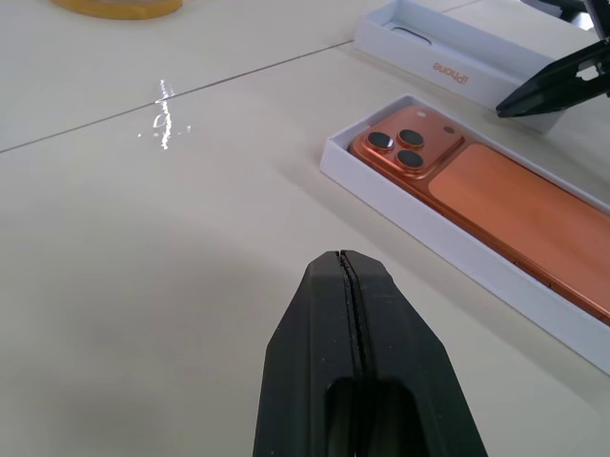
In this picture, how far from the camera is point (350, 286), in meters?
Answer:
0.075 meters
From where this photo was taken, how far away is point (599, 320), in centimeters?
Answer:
16.0 centimeters
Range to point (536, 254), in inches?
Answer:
6.8 inches
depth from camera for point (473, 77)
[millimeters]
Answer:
297 millimeters
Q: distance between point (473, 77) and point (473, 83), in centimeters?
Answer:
0.5 centimeters
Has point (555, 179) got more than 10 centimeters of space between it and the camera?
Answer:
yes
